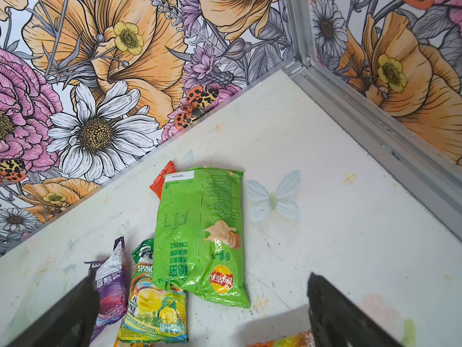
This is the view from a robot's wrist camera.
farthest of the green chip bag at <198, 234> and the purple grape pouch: The purple grape pouch
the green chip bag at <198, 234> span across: 0.16 m
